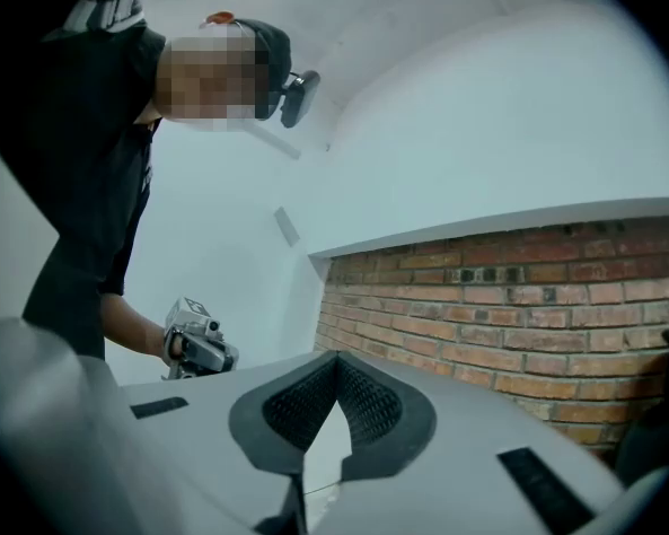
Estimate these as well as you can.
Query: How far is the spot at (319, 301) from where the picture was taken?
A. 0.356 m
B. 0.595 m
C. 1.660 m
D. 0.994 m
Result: D. 0.994 m
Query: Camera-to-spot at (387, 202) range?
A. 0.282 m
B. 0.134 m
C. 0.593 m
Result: C. 0.593 m
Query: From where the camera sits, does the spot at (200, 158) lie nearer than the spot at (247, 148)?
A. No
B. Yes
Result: B. Yes
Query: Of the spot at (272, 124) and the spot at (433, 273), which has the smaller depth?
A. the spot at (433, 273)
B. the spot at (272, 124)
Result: A. the spot at (433, 273)
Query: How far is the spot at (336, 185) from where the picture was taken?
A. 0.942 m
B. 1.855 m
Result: A. 0.942 m
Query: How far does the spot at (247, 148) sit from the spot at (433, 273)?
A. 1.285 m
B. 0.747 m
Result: A. 1.285 m
